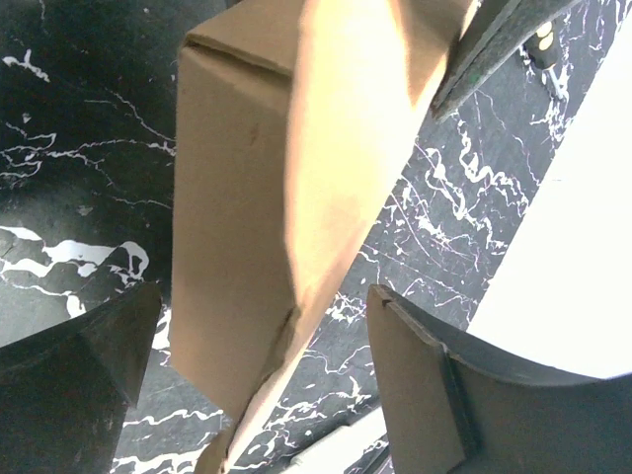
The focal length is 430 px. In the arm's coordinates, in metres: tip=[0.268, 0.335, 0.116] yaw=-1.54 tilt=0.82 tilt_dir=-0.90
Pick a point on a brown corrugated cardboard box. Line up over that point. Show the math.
Brown corrugated cardboard box: pixel (311, 74)
Going straight down, the gripper lands at: (139, 217)
Error right in the image ≈ -0.011 m (measured in the arm's xy plane; from this camera angle, the point appears right of the landing spot)
Error up in the image ≈ 0.072 m
Image right, in the arm's axes = (cos(yaw), sin(yaw)) = (cos(-1.54), sin(-1.54)) = (0.031, -1.000)
Image up, in the arm's axes = (-sin(yaw), cos(yaw)) = (1.000, 0.031)
Move = error right · image right + error up · image up = -0.011 · (0.031, -1.000) + 0.072 · (1.000, 0.031) = (0.072, 0.013) m
New position = tip + move = (0.268, 0.335) + (0.072, 0.013) = (0.340, 0.348) m
Length of the move = √(0.072² + 0.013²) = 0.073 m
Lined up to begin with (within 0.02 m)? 0.073 ≥ 0.02, so no
